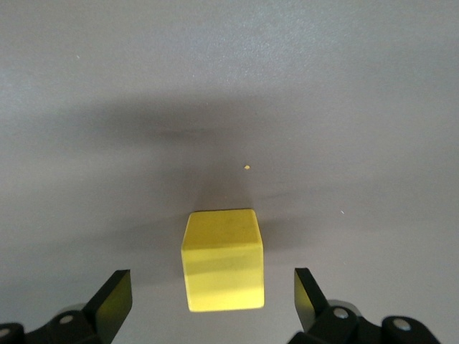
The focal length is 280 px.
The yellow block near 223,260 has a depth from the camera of 17.0 cm.
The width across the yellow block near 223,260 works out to 5.0 cm.
